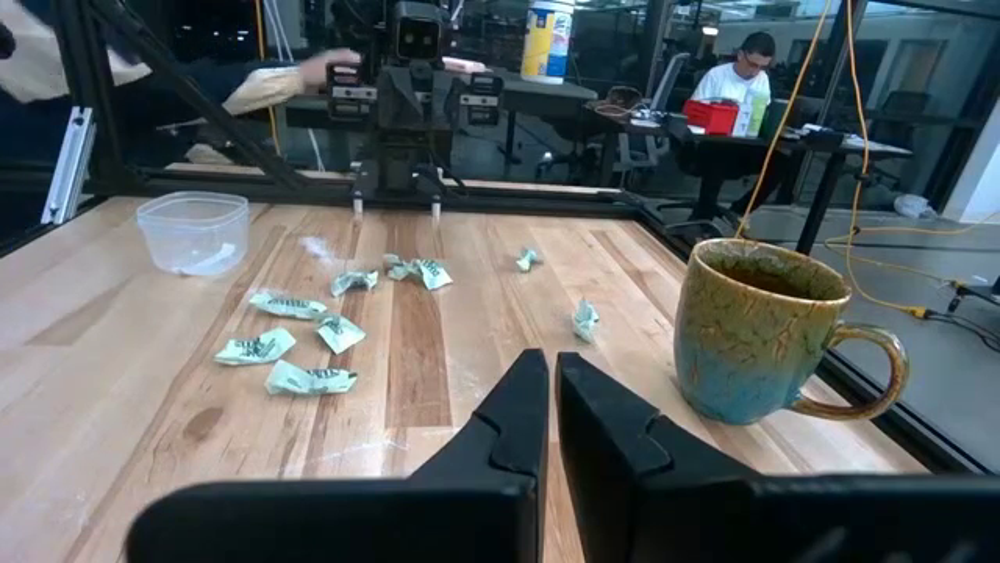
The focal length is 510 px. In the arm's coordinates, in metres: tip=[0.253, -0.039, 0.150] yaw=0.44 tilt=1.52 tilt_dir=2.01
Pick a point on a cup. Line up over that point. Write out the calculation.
Cup: pixel (766, 297)
Spot straight below the gripper: below the picture
Offset right in the picture ~ 0.147 m
Offset up in the picture ~ 0.179 m
Picture right, in the arm's axes = (cos(yaw), sin(yaw)) = (cos(0.44), sin(0.44)) = (0.905, 0.426)
Picture up, in the arm's axes = (-sin(yaw), cos(yaw)) = (-0.426, 0.905)
Move = offset right * picture right + offset up * picture up = 0.147 * (0.905, 0.426) + 0.179 * (-0.426, 0.905) = (0.057, 0.225) m
Goal = tip + move = (0.253, -0.039) + (0.057, 0.225) = (0.310, 0.186) m
Length of the move = sqrt(0.057**2 + 0.225**2) = 0.232 m
Lined up before moving (within 0.02 m)? 0.232 >= 0.02, so no
